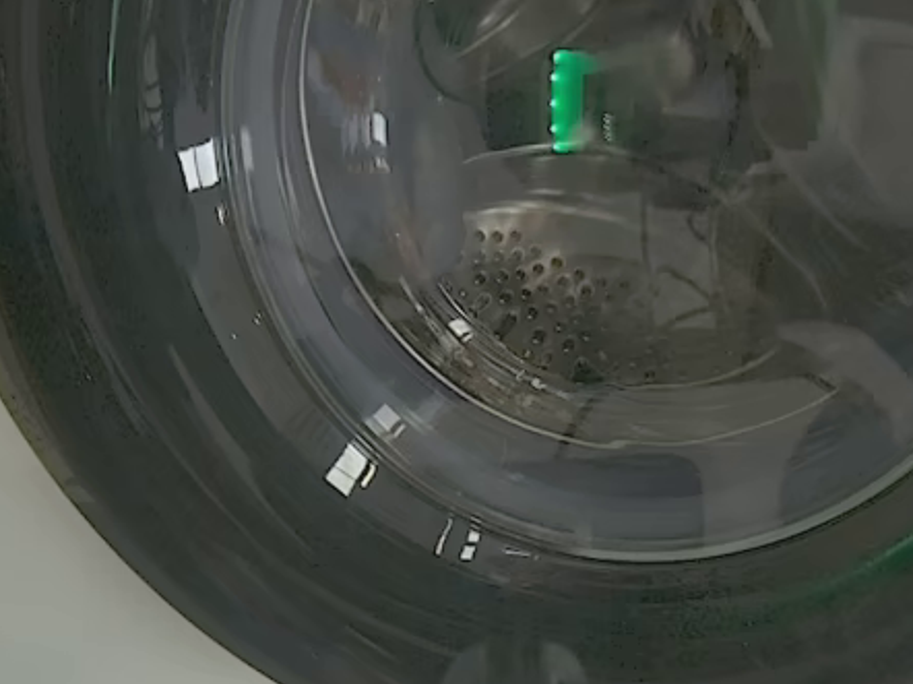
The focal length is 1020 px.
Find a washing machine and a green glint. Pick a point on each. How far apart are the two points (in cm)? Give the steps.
Washing machine: at (823, 238), depth ≈ 34.7 cm
Green glint: at (575, 63), depth ≈ 33.9 cm
Gap in the image plane ≈ 10.3 cm
Depth gap = 34.7 − 33.9 = 0.8 cm
Total distance = √(gap in the image plane² + depth gap²) = √(10.3² + 0.8²) = 10.3 cm
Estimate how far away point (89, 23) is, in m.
0.296
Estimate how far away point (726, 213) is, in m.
0.353
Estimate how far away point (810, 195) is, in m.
0.343
